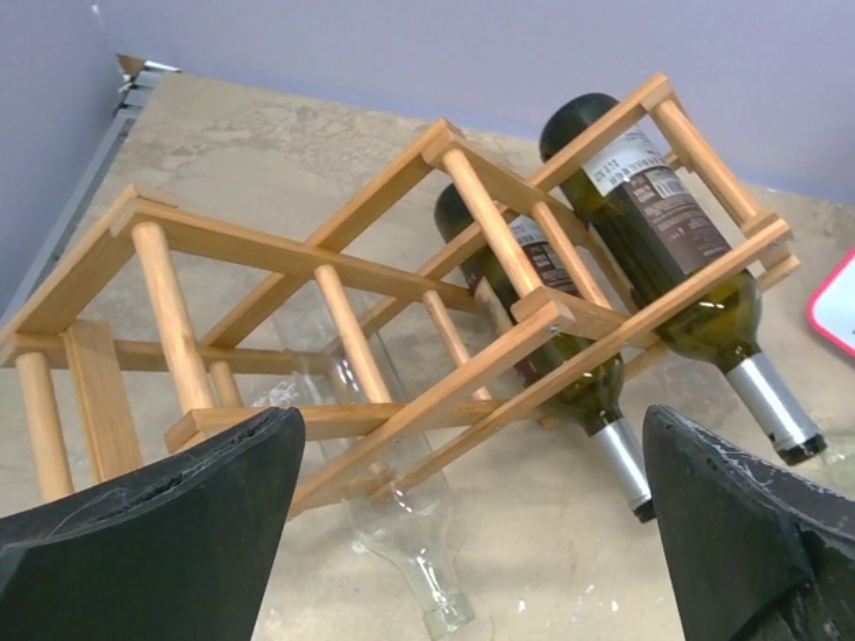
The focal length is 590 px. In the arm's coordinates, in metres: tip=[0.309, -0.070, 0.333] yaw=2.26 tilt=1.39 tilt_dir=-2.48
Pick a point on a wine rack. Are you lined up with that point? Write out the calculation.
Wine rack: at (49, 340)
Going straight down, the gripper lands at: (410, 572)
Error right in the image ≈ -0.195 m
Error up in the image ≈ 0.088 m
Image right, in the arm's axes = (cos(yaw), sin(yaw)) = (cos(2.26), sin(2.26)) = (-0.636, 0.772)
Image up, in the arm's axes = (-sin(yaw), cos(yaw)) = (-0.772, -0.636)
Move = error right × image right + error up × image up = -0.195 × (-0.636, 0.772) + 0.088 × (-0.772, -0.636) = (0.056, -0.207) m
Target = tip + move = (0.309, -0.070) + (0.056, -0.207) = (0.365, -0.277) m
Distance to move = √(0.056² + (-0.207)²) = 0.214 m
Lined up (within 0.02 m)? 0.214 ≥ 0.02, so no
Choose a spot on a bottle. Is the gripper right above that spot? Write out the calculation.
Bottle: at (626, 195)
Going straight down, the gripper lands at: (410, 572)
Error right in the image ≈ 0.118 m
Error up in the image ≈ 0.222 m
Image right, in the arm's axes = (cos(yaw), sin(yaw)) = (cos(2.26), sin(2.26)) = (-0.636, 0.772)
Image up, in the arm's axes = (-sin(yaw), cos(yaw)) = (-0.772, -0.636)
Move = error right × image right + error up × image up = 0.118 × (-0.636, 0.772) + 0.222 × (-0.772, -0.636) = (-0.246, -0.050) m
Target = tip + move = (0.309, -0.070) + (-0.246, -0.050) = (0.063, -0.120) m
Distance to move = √((-0.246)² + (-0.050)²) = 0.251 m
Lined up (within 0.02 m)? 0.251 ≥ 0.02, so no
